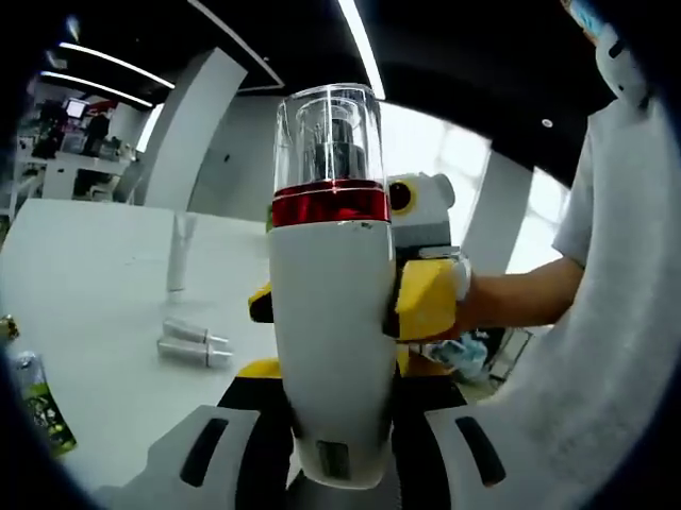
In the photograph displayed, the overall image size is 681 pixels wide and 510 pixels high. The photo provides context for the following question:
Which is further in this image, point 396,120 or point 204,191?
point 204,191

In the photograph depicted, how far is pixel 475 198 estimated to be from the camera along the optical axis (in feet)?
7.302

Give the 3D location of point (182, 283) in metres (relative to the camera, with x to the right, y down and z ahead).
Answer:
(-0.321, 0.056, 0.362)

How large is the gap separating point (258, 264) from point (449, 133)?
2647 mm

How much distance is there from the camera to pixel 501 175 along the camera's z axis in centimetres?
210.7

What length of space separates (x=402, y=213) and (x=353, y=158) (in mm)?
111

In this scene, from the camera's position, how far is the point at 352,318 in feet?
0.209

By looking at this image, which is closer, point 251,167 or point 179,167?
point 179,167

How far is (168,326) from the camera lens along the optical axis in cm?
26.1

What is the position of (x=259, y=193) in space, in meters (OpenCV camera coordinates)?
(-1.135, -0.814, 2.777)

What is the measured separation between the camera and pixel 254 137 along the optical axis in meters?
2.791

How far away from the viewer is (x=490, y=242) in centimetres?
218.3

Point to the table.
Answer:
(96, 308)

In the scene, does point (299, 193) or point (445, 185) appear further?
point (445, 185)

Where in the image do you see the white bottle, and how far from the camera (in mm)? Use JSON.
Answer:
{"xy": [330, 351], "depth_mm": 64}

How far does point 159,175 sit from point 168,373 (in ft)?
9.077

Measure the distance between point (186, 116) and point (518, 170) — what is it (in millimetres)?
4092

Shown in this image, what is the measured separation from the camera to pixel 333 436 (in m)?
0.065

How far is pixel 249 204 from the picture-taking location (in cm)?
281.4
